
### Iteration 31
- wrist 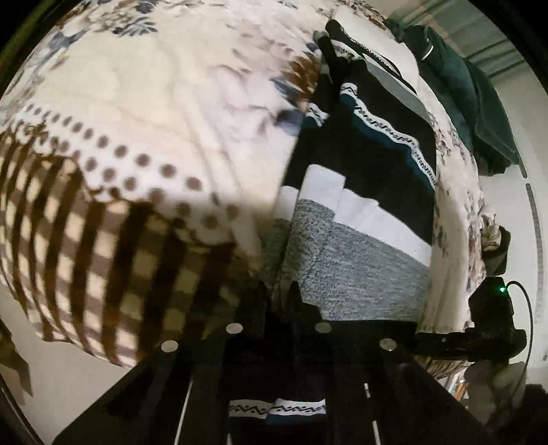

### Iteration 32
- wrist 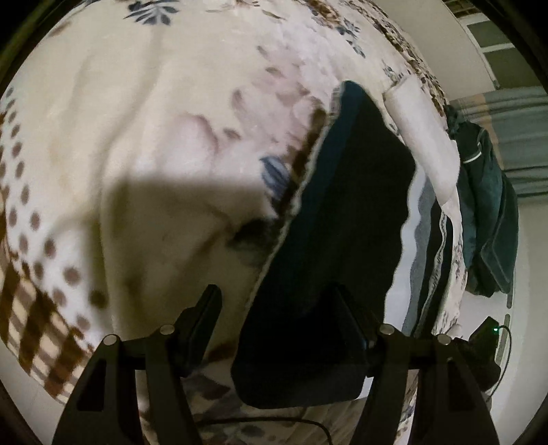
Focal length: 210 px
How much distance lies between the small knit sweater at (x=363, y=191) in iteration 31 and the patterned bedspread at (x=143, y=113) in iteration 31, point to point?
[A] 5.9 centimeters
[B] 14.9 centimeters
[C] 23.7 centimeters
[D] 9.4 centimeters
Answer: C
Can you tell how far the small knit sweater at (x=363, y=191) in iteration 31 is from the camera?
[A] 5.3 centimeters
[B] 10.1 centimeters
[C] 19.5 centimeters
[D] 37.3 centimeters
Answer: C
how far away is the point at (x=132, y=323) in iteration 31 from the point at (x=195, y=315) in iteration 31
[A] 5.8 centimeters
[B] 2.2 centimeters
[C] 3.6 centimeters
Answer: A
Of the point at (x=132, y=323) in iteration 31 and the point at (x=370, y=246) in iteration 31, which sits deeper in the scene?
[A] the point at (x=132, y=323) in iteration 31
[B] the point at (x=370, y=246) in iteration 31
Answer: B
